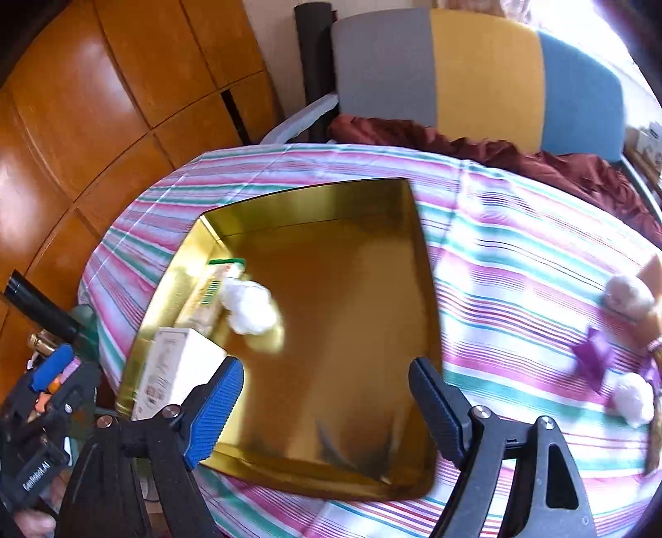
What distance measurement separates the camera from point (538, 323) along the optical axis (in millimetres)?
172

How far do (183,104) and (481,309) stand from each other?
1130mm

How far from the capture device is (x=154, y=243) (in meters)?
0.406

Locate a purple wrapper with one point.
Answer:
(594, 358)

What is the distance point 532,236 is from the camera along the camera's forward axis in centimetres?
22.4

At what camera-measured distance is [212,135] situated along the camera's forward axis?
0.877 metres

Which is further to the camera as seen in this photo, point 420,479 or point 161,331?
point 161,331

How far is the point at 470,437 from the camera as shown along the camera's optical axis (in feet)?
0.200

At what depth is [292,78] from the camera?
99.1cm

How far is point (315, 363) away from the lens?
0.684 ft

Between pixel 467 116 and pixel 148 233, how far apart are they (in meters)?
0.972

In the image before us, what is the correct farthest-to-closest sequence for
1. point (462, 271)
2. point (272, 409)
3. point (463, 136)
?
point (463, 136) > point (462, 271) > point (272, 409)

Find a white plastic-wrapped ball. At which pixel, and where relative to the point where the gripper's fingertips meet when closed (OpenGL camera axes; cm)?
[248, 304], offset (-7.0, 2.2, -9.0)

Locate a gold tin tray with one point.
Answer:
[418, 257]

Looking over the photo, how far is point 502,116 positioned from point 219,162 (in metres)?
0.870

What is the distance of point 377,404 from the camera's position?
0.581ft

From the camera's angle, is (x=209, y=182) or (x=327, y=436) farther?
(x=209, y=182)

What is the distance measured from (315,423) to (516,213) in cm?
33.0

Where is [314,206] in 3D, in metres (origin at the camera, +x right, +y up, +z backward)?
(-0.014, 0.097, -0.291)

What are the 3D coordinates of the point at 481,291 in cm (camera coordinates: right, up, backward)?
(14.8, -0.2, -20.9)

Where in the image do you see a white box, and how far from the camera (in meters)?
(166,373), 0.169 meters
